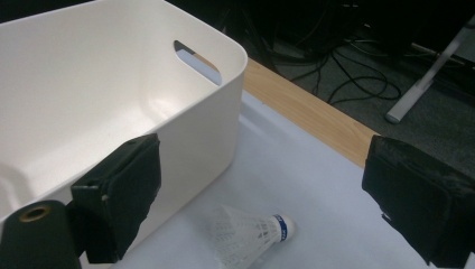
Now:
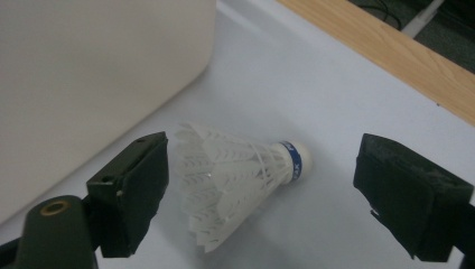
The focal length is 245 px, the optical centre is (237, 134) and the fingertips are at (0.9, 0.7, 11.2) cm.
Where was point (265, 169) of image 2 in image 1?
[263, 233]
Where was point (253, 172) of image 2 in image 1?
[256, 234]
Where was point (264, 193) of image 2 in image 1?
[263, 248]
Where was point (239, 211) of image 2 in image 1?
[248, 258]
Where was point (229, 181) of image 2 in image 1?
[242, 239]
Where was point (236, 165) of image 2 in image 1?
[246, 230]
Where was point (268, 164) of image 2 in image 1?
[265, 230]
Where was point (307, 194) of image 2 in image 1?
[293, 249]
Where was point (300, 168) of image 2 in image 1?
[286, 232]
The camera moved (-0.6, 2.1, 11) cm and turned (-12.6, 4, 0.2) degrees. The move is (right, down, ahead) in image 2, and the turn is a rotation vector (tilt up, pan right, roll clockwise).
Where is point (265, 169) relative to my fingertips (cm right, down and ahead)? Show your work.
Same point in image 1: (263, 233)
Lens distortion: small
Corrected for the turn = (263, 233) rotated by (12.6, -4, -0.2) degrees = (245, 174)
Disparity in x = 245 - 265 = -20 px
Pixels from centre = 245 - 237 = 8 px
Depth = (focal length * move right - pixels from centre * move ahead) / disparity = (245 * (-0.6) - 8 * 11) / (-20) = (-147 - 88) / (-20) = -235 / (-20) = 11.8 cm
Right of the camera = (x - centre x) * depth / focal length = (265 - 237) * 11.8 / 245 = 1.3 cm
Down from the camera = (y - centre y) * depth / focal length = (169 - 134) * 11.8 / 245 = 1.7 cm
From the fingertips = (right, down, depth) - fingertips = (1.3, 1.7, 11.8) - (0.9, 0.7, 11.2) = (0.4, 1.0, 0.6) cm
If I closed now, would that point be between the fingertips? maybe
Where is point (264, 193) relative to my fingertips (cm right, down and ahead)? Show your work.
Same point in image 1: (263, 248)
Lens distortion: small
Corrected for the turn = (263, 248) rotated by (12.6, -4, -0.2) degrees = (245, 187)
Disparity in x = 245 - 264 = -19 px
Pixels from centre = 245 - 237 = 8 px
Depth = (focal length * move right - pixels from centre * move ahead) / disparity = (245 * (-0.6) - 8 * 11) / (-19) = (-147 - 88) / (-19) = -235 / (-19) = 12.4 cm
Right of the camera = (x - centre x) * depth / focal length = (264 - 237) * 12.4 / 245 = 1.4 cm
Down from the camera = (y - centre y) * depth / focal length = (193 - 134) * 12.4 / 245 = 3.0 cm
From the fingertips = (right, down, depth) - fingertips = (1.4, 3.0, 12.4) - (0.9, 0.7, 11.2) = (0.5, 2.3, 1.2) cm
If I closed now, would that point be between the fingertips? no
